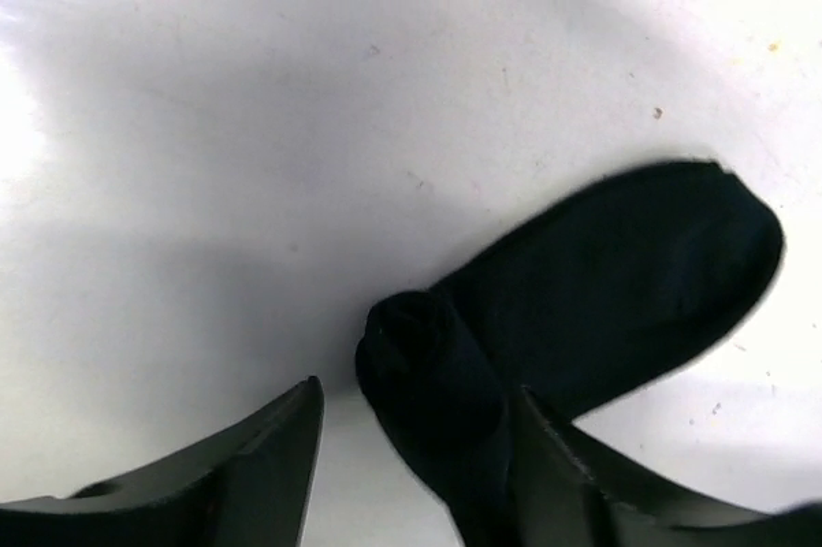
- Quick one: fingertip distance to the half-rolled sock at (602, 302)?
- 2.8 inches
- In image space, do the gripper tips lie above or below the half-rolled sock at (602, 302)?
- below
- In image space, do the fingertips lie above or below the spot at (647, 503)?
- above
